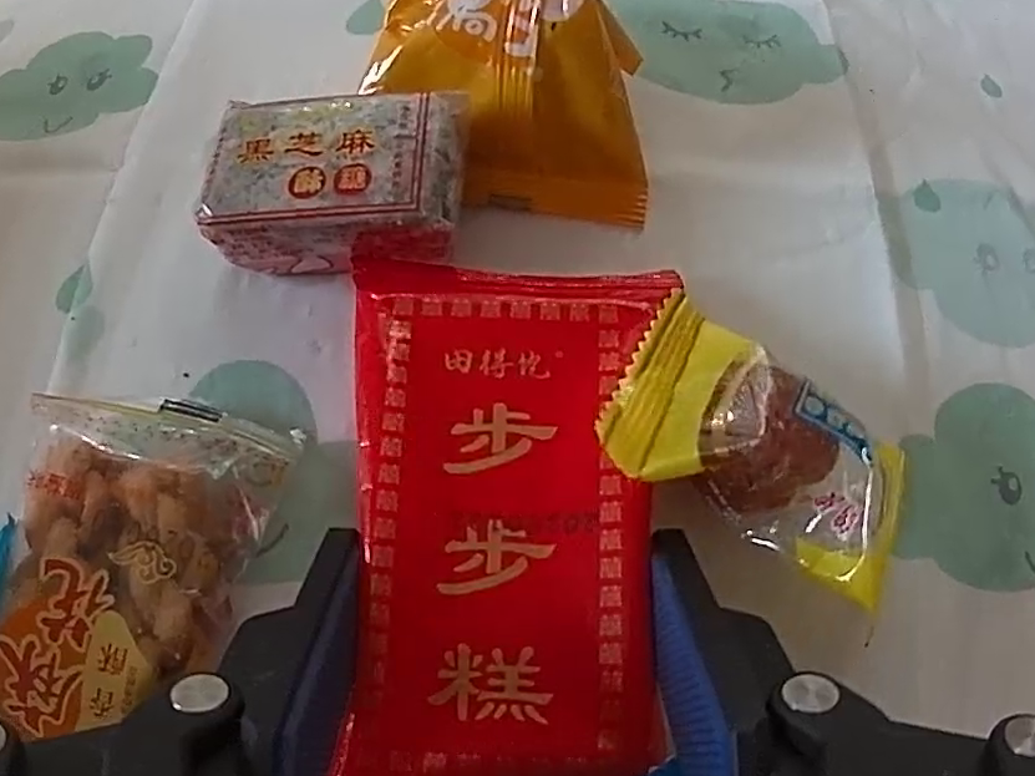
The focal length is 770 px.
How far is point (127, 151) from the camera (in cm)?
17.4
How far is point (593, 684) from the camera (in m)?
0.103
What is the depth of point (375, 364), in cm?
12.6
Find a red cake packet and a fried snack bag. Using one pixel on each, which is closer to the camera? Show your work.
Red cake packet: pixel (505, 710), depth ≈ 10.2 cm
Fried snack bag: pixel (505, 24), depth ≈ 14.3 cm
Depths: 10.2 < 14.3
Answer: red cake packet
